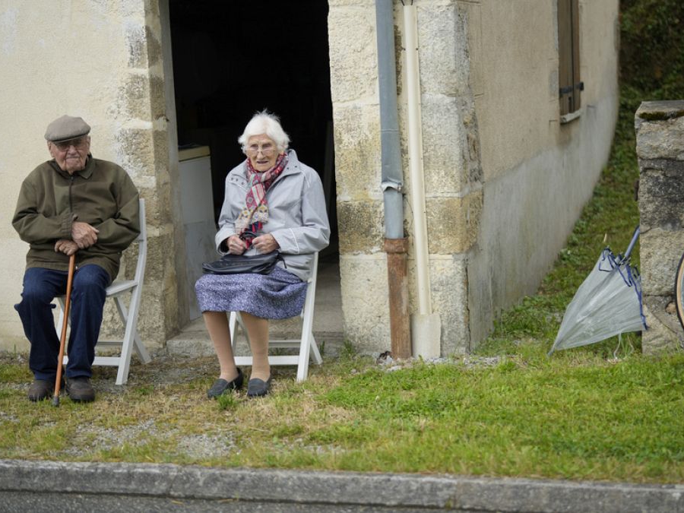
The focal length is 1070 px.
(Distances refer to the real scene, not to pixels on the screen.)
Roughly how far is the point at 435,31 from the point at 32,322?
2.60m

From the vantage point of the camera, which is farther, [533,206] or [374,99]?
[533,206]

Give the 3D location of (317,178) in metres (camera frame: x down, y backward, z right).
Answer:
(-0.42, -5.67, -0.13)

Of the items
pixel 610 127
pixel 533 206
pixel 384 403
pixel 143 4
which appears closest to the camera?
pixel 384 403

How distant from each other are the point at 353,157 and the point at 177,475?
2227 mm

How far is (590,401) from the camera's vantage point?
482cm

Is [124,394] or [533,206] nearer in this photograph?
[124,394]

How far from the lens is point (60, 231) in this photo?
5.65 m

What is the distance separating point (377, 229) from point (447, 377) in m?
0.94

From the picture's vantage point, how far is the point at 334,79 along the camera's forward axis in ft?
19.0

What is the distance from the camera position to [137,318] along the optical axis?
6012 mm

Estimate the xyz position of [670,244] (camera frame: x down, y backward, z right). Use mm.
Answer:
(-63, -5451, 1692)

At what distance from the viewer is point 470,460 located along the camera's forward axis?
413 cm

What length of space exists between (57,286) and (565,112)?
16.9 ft

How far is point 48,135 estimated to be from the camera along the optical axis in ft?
18.9

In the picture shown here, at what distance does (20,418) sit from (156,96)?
2.05m

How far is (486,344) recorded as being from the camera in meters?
6.11

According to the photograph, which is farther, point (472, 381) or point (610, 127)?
point (610, 127)

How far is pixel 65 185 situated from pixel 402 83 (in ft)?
6.25

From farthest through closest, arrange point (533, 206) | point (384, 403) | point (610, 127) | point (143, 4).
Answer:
point (610, 127) > point (533, 206) > point (143, 4) > point (384, 403)

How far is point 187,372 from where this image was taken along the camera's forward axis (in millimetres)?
6072

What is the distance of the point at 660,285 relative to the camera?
5.51 meters

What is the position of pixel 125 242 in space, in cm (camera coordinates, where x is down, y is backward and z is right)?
(-7, -583, -118)
